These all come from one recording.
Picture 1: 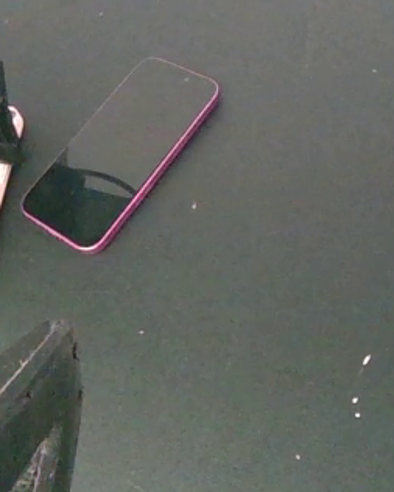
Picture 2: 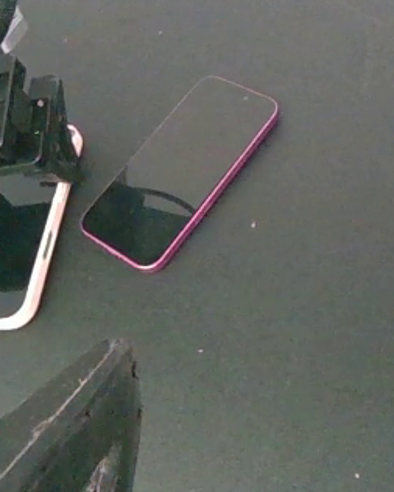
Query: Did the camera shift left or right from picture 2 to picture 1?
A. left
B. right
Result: B.
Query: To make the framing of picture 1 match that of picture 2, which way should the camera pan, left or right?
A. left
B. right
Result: A.
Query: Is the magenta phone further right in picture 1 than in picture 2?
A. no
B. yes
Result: A.
